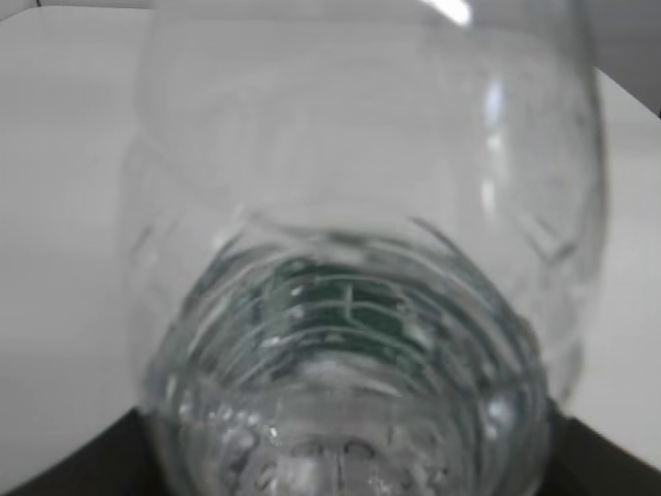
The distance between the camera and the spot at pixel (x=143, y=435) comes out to 8.0 cm.
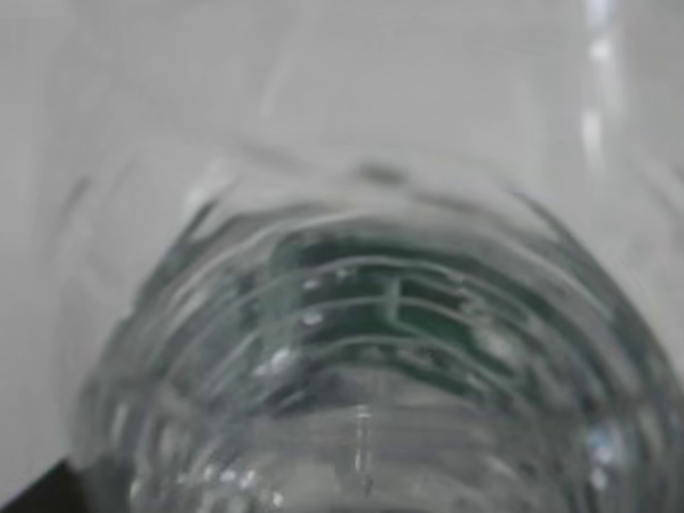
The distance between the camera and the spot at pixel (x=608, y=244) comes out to 25.2 cm.
